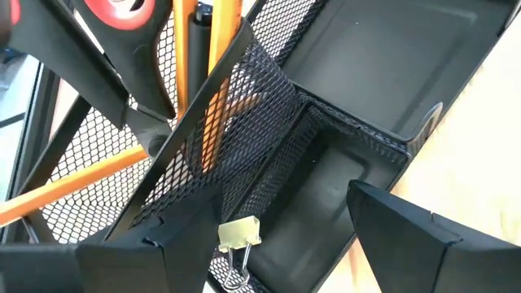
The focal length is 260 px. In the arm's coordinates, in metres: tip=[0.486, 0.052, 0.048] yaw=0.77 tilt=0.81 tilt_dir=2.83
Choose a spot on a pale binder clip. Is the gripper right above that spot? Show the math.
Pale binder clip: pixel (238, 234)
Going straight down, the gripper lands at: (317, 207)
Gap right in the image: about -0.011 m
Gap up in the image: about -0.016 m
Image right, in the arm's axes = (cos(yaw), sin(yaw)) = (cos(0.77), sin(0.77)) = (0.718, 0.696)
Image up, in the arm's axes = (-sin(yaw), cos(yaw)) = (-0.696, 0.718)
Move = gap right * image right + gap up * image up = -0.011 * (0.718, 0.696) + (-0.016) * (-0.696, 0.718) = (0.003, -0.019) m
Goal = tip + move = (0.486, 0.052) + (0.003, -0.019) = (0.489, 0.033) m
Length of the move = sqrt(0.003^2 + (-0.019)^2) = 0.019 m
Lined up (within 0.02 m)? 0.019 < 0.02, so yes
